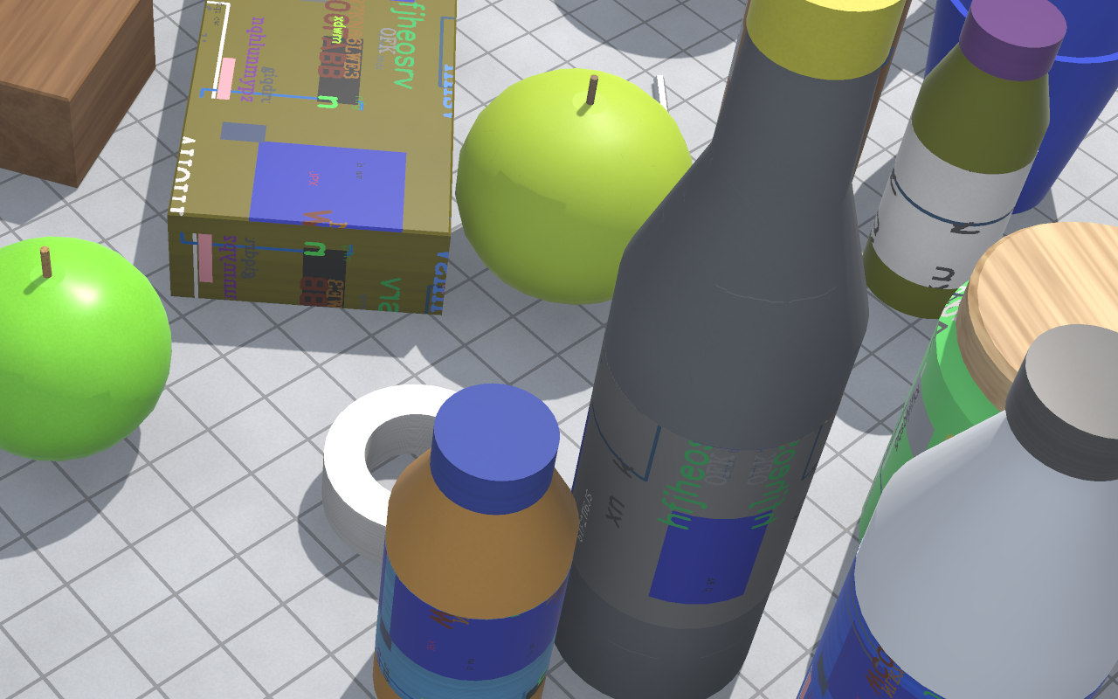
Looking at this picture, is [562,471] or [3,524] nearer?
[3,524]

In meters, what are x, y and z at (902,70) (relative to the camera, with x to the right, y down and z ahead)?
(0.136, -0.111, 0.723)

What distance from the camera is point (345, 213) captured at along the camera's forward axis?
22.61 inches

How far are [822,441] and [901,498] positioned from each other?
53mm

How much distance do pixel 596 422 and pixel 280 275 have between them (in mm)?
170

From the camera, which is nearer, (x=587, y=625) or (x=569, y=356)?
(x=587, y=625)

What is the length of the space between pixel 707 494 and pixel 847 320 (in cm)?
5.7

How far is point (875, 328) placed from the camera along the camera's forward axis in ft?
2.046

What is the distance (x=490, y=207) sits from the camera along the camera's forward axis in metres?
0.572

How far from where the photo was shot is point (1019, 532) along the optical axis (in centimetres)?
36.9

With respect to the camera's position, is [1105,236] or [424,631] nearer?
[424,631]

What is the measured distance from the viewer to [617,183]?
563mm

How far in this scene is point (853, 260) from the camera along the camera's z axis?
1.345 feet

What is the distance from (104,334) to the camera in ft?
1.664

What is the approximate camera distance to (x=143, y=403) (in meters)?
0.524

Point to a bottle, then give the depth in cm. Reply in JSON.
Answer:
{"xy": [476, 554], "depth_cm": 43.6}

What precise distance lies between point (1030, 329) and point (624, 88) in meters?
0.169

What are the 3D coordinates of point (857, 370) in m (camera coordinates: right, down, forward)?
(0.100, 0.007, 0.609)
